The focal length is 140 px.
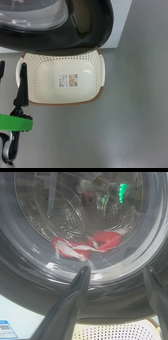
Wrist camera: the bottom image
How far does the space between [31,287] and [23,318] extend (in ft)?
0.566

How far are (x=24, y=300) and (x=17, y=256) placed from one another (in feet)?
0.329

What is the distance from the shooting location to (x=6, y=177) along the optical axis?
273mm

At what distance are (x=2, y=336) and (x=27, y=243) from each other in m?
0.363

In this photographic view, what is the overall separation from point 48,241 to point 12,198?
11.2 centimetres

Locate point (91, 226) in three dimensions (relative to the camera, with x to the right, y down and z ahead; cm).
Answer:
(2.1, -7.6, 35.9)

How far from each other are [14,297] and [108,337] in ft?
1.106

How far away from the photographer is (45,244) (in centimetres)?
35.5

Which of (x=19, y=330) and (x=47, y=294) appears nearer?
(x=47, y=294)

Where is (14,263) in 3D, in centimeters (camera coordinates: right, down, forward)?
(-14.1, 1.6, 31.7)

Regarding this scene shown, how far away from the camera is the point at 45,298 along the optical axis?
0.335 m

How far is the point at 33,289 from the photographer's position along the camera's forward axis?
0.328 metres

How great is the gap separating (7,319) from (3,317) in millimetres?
14

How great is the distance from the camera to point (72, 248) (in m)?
0.370

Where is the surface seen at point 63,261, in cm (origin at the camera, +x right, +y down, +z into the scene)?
(-4.9, 1.5, 35.0)

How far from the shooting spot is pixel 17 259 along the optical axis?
320mm

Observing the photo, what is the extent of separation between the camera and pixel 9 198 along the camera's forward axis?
11.52 inches

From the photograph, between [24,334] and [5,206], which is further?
[24,334]

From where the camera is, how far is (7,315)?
43.3 cm

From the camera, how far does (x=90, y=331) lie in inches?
17.57
